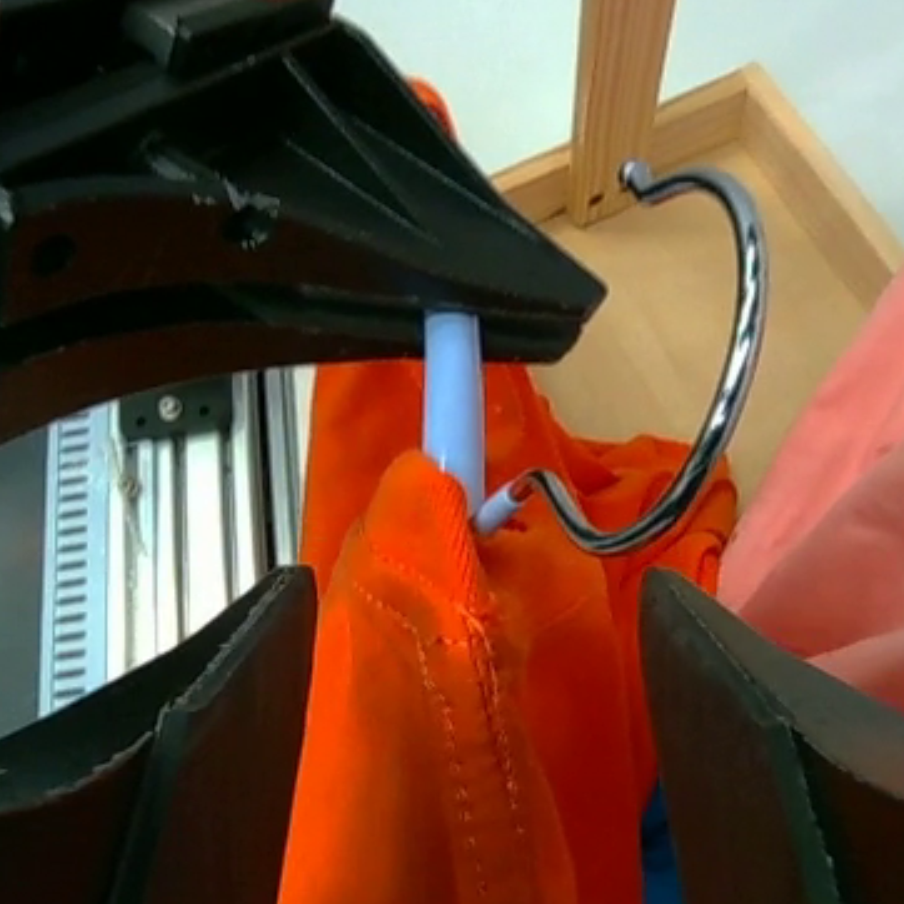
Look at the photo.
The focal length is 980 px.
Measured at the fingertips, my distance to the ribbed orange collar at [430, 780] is 2.8 centimetres.
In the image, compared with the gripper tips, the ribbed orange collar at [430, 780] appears lower.
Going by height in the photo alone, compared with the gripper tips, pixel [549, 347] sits higher.
